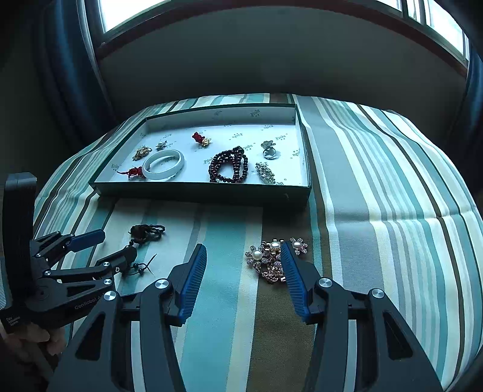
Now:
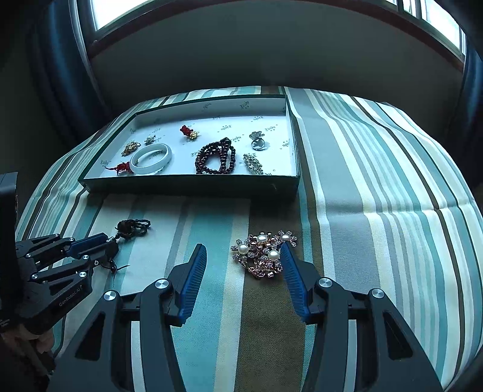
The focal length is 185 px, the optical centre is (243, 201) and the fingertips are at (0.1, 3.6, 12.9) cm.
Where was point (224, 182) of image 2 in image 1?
[237, 190]
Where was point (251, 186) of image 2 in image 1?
[264, 194]
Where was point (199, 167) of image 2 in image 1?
[213, 175]
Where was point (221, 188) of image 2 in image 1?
[234, 196]
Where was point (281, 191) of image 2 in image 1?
[293, 201]
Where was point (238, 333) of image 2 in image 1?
[252, 335]
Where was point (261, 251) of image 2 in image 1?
[274, 257]
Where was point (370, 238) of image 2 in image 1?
[375, 246]
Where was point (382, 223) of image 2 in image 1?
[387, 231]
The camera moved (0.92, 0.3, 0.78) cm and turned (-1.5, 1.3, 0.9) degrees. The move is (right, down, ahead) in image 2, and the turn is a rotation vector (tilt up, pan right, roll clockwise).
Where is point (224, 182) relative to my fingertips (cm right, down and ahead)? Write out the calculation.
In image 1: (237, 190)
Lens distortion: too large to triangulate
Depth by eye ~ 17.7 cm
Right of the camera = (x - centre x) * depth / focal length = (224 - 243) * 17.7 / 185 = -1.8 cm
Down from the camera = (y - centre y) * depth / focal length = (182 - 201) * 17.7 / 185 = -1.8 cm
Offset = (right, down, depth) - fingertips = (-1.8, -1.8, 17.7) - (0.1, 3.6, 12.9) = (-1.9, -5.4, 4.8) cm
Between the fingers? no
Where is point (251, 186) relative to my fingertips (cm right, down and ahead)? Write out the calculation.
In image 1: (264, 194)
Lens distortion: small
Without the rotation = (264, 194) rotated by (1.5, -1.3, -0.9) degrees = (260, 189)
Parallax in x = 260 - 251 = 9 px, too small to triangulate
Depth by eye ~ 17.7 cm
Right of the camera = (x - centre x) * depth / focal length = (251 - 243) * 17.7 / 185 = 0.8 cm
Down from the camera = (y - centre y) * depth / focal length = (186 - 201) * 17.7 / 185 = -1.4 cm
Offset = (right, down, depth) - fingertips = (0.8, -1.4, 17.7) - (0.1, 3.6, 12.9) = (0.7, -5.0, 4.8) cm
Between the fingers? no
